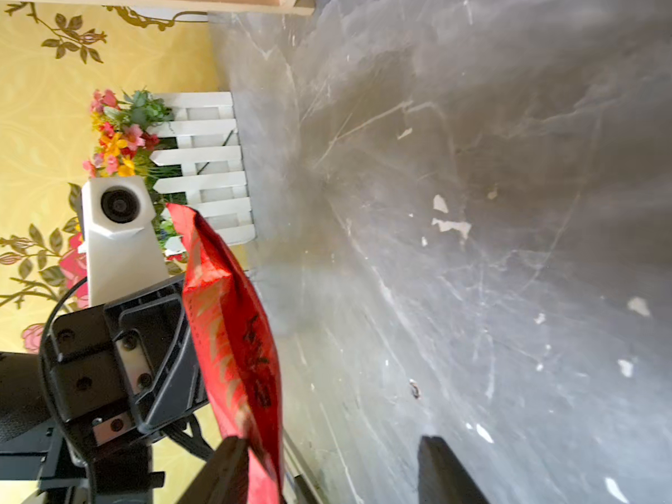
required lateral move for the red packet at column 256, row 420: left
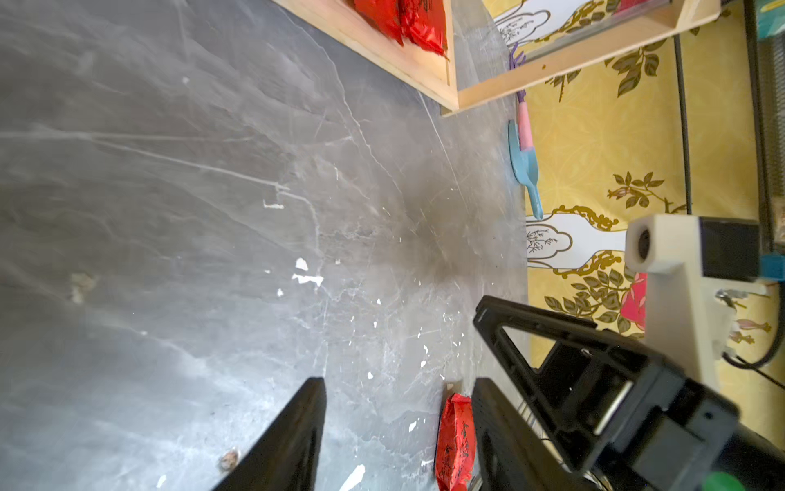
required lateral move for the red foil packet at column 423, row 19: right
